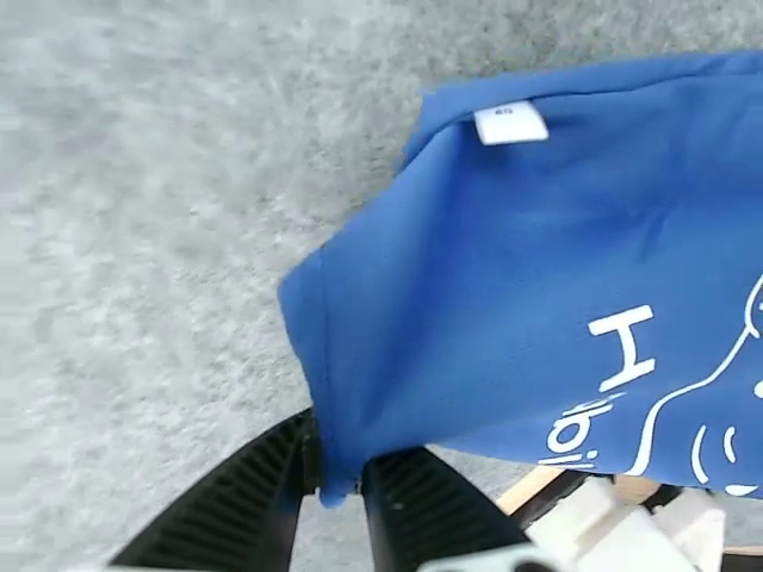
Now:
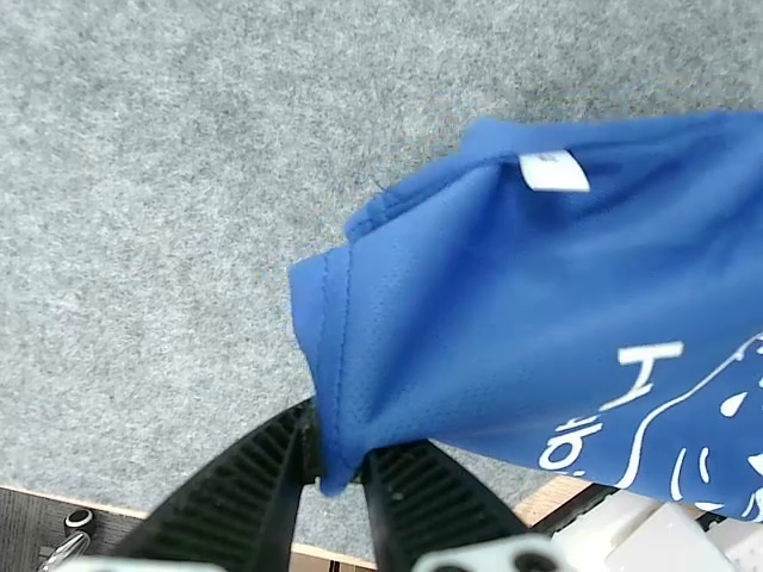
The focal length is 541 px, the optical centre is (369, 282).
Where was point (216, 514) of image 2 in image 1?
on the gripper
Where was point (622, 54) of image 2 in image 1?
[583, 25]
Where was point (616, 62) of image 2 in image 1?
[576, 36]
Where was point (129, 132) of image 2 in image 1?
out of view
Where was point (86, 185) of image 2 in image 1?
out of view
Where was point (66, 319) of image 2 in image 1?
out of view
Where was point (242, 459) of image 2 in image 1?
on the gripper
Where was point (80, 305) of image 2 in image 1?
out of view
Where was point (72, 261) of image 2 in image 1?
out of view
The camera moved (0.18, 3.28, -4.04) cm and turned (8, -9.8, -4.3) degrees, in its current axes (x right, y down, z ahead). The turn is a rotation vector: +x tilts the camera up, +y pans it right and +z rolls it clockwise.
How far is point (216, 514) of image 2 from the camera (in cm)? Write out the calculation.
In image 1: it moves with the camera, so can't triangulate
Depth by eye ~ 8.6 cm
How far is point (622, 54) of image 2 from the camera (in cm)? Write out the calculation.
In image 1: (583, 25)
Lens distortion: small
With the camera's turn undone = (583, 25) rotated by (-8, 9.8, 4.3) degrees = (700, 115)
Disparity in x = 700 - 622 = 78 px
Pixels from centre = 700 - 369 = 331 px
Depth = (focal length * move right - pixels from centre * move ahead) / disparity = (541 * 0.18 - 331 * (-4.04)) / 78 = (97.38 - (-1337.24)) / 78 = 1434.62 / 78 = 18.4 cm
